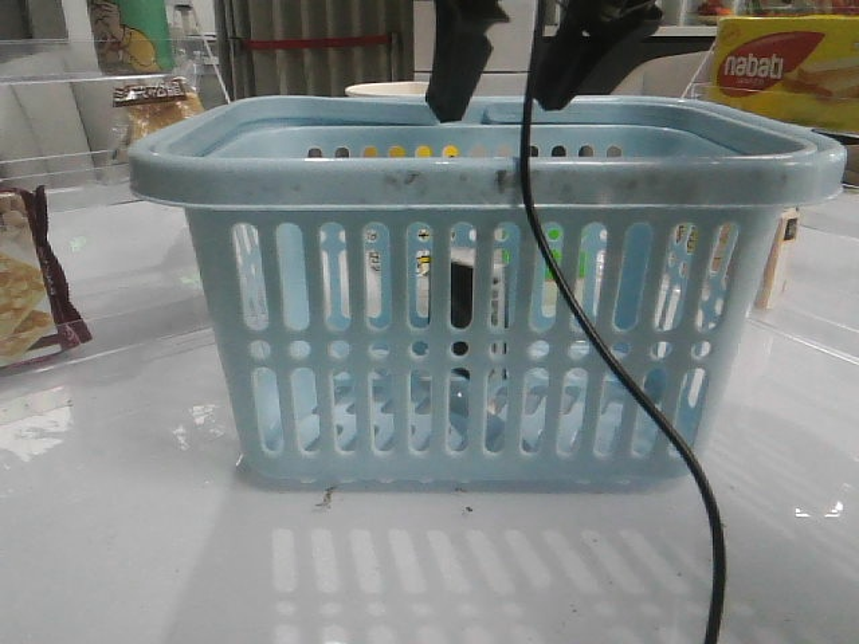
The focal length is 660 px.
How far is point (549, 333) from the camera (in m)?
0.308
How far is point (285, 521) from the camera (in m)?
0.339
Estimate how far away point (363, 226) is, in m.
0.286
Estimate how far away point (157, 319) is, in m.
0.560
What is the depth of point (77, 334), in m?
0.496
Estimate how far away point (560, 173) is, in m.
0.255
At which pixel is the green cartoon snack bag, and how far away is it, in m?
(130, 36), 0.587 m
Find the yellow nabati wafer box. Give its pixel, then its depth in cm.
(803, 70), 58.6 cm
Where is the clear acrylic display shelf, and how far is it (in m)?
(810, 287), 0.622 m
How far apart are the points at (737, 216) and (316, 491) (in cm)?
25.1
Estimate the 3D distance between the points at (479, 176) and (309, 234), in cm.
8.0
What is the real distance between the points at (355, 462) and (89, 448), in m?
0.171
